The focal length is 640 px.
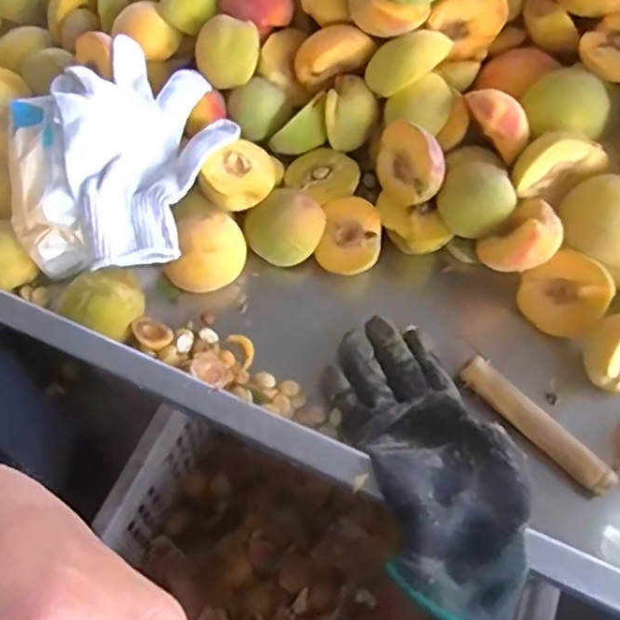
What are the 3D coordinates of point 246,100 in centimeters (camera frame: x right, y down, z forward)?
(-5.5, -18.1, 53.3)

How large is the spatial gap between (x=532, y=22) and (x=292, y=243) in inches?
10.75

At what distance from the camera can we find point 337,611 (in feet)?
2.131

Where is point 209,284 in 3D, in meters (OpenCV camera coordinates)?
(-0.080, -0.021, 0.496)

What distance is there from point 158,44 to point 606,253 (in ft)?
1.300

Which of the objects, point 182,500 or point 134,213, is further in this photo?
point 182,500

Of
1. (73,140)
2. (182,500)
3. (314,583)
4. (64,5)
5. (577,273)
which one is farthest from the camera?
(182,500)

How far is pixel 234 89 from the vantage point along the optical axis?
53.3 centimetres

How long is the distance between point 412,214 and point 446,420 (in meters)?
0.164

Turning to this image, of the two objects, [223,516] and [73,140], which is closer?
[73,140]

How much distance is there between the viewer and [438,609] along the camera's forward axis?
14.54 inches

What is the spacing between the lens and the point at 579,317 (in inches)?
19.71

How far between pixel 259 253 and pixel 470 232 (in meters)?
0.162

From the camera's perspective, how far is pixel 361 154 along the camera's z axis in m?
0.560

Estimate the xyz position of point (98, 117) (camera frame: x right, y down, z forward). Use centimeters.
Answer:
(-16.0, -14.5, 45.5)

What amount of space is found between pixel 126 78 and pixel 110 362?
0.237 m

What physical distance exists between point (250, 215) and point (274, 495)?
0.377 m

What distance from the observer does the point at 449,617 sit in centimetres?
36.9

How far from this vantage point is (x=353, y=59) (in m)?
0.520

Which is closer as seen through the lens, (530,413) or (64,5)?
(530,413)

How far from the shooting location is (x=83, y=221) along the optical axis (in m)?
0.456

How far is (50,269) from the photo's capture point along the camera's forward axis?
1.536 ft

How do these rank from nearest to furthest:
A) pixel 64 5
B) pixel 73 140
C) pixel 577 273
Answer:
1. pixel 73 140
2. pixel 577 273
3. pixel 64 5
